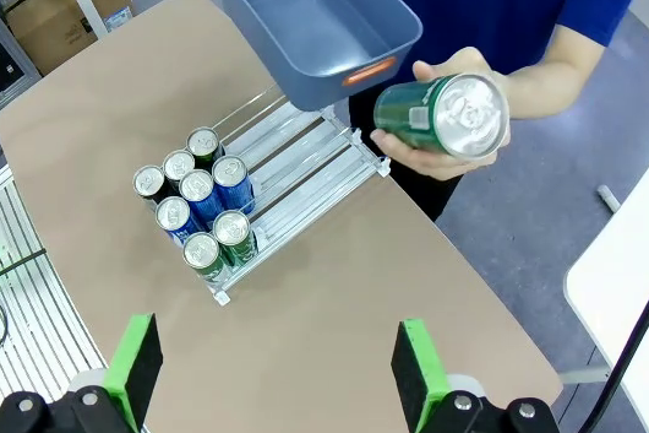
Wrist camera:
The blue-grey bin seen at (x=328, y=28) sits 64.1 cm from the camera.
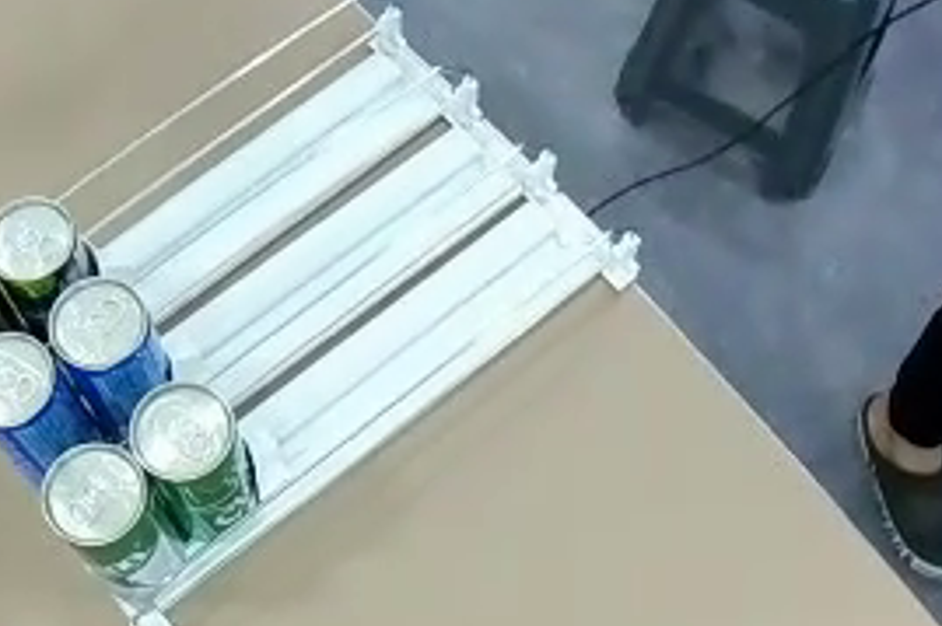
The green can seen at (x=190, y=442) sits 60.9 cm from the camera.
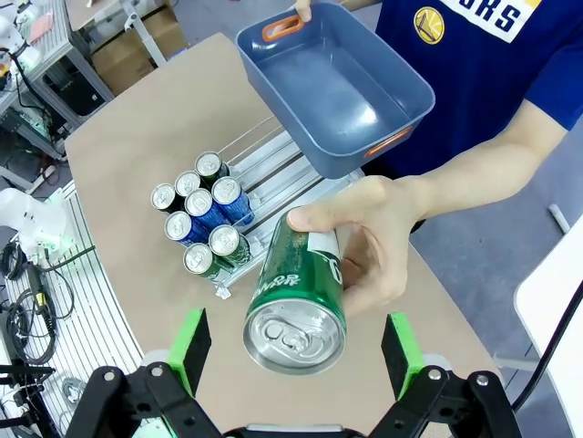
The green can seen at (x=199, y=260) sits 52.3 cm from the camera.
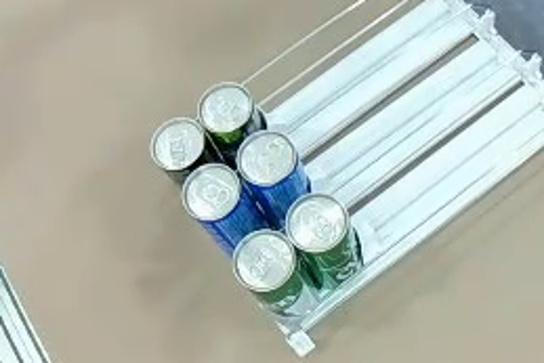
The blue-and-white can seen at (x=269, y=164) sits 63.1 cm from the camera.
